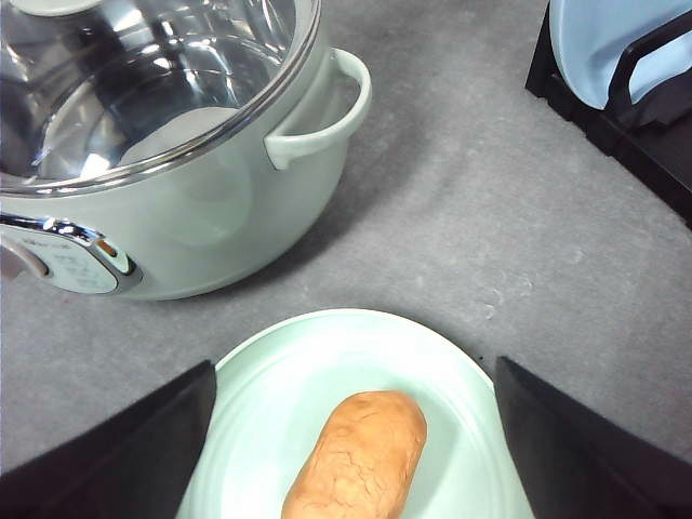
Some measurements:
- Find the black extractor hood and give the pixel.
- This photo doesn't show any black extractor hood.
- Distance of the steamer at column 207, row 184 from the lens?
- Its depth is about 24.2cm.
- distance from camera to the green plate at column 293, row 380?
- The green plate at column 293, row 380 sits about 30.0cm away.
